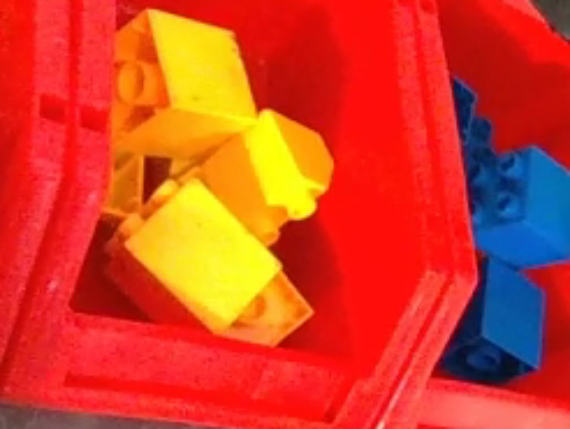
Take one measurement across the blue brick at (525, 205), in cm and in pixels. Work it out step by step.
Physical size ≈ 4.6 cm
Edge pixels: (525, 149), (525, 267)
Size in pixels = 267 - 149 = 118 px
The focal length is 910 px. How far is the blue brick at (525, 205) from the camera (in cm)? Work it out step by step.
Distance from the camera = focal length · physical size / size in pixels = 910 · 4.6 / 118 = 35.5 cm
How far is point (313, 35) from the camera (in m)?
0.34
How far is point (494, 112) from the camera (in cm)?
40.7
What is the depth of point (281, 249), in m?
0.34
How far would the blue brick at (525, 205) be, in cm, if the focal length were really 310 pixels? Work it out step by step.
Distance from the camera = focal length · physical size / size in pixels = 310 · 4.6 / 118 = 12.1 cm
